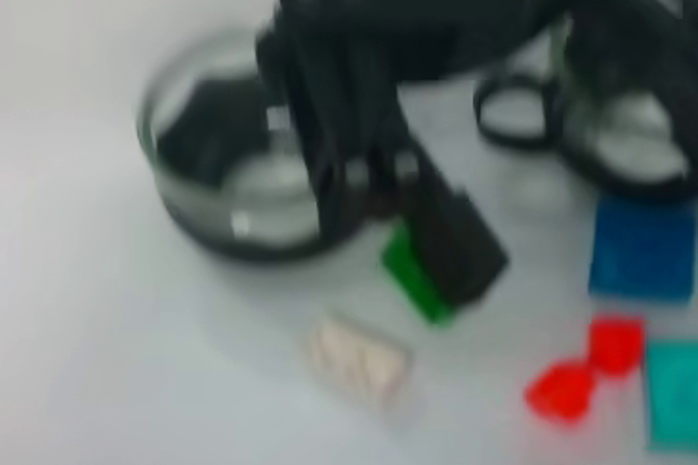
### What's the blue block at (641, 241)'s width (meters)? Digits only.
0.032

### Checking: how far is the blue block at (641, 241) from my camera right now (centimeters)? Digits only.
36.8

